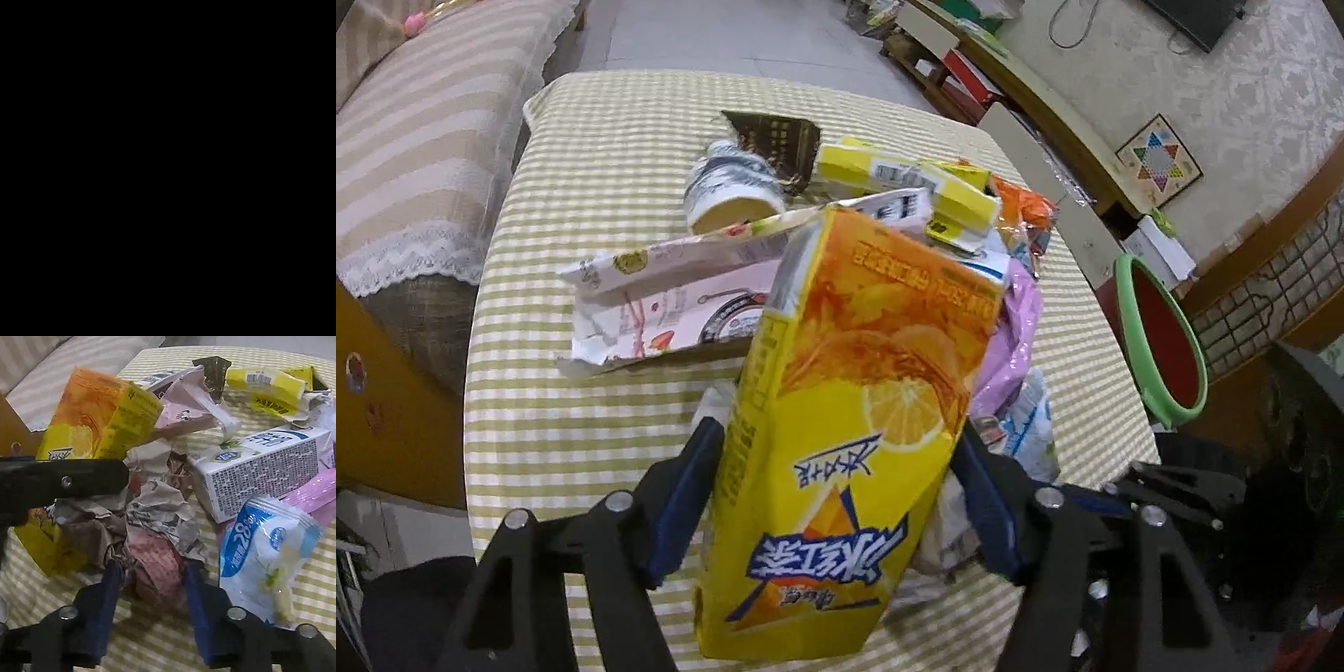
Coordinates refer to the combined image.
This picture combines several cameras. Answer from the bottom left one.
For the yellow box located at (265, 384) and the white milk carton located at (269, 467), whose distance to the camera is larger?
The yellow box
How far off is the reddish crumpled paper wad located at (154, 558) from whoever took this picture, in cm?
12 cm
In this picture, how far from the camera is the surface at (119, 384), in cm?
12 cm
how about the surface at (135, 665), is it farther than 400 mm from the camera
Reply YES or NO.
NO
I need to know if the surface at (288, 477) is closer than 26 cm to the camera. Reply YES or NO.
YES
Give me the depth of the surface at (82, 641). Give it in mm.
67 mm
